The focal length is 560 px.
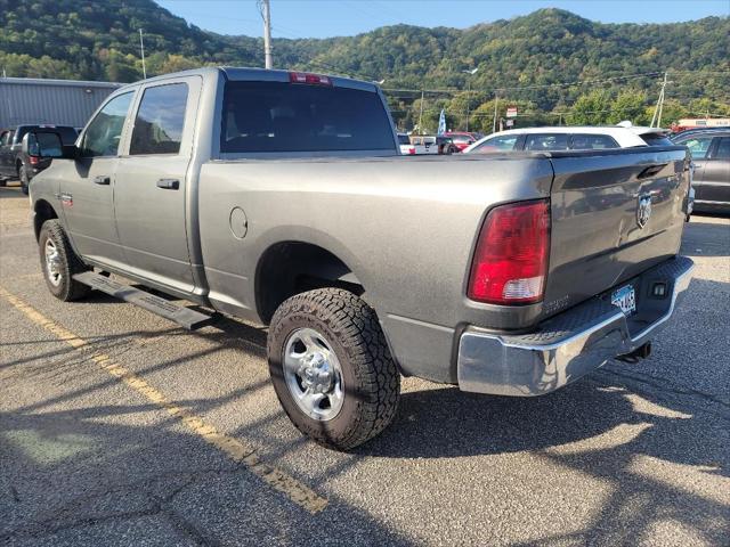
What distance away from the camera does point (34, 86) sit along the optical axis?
76.5ft

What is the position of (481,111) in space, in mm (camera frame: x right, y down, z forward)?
(16096, -22377, 76750)

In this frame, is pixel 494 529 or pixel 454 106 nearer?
pixel 494 529

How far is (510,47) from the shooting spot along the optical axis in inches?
3100

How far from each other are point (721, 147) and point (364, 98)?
350 inches

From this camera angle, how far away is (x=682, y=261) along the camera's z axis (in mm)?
3334

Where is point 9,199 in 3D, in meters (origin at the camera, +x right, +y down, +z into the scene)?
(-9.22, -1.91, 14.47)

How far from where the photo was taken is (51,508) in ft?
7.93

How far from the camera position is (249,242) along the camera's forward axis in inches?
120

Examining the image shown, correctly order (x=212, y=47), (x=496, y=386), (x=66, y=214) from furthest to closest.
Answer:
(x=212, y=47)
(x=66, y=214)
(x=496, y=386)

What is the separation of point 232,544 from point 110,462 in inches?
36.7

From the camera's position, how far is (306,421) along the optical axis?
2.88m

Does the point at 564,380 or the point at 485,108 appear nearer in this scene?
the point at 564,380

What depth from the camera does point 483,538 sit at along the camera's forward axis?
88.3 inches

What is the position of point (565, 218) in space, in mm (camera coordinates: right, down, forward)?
(800, -221, 2227)

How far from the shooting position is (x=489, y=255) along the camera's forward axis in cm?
213

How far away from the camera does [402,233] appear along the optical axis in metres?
2.33

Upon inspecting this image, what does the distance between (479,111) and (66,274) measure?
256 feet

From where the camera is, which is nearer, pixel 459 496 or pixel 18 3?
pixel 459 496

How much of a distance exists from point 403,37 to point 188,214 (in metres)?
82.2

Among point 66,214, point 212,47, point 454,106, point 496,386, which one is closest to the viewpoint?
point 496,386

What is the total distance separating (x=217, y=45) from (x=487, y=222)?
74.5 m

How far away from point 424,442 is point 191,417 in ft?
4.43
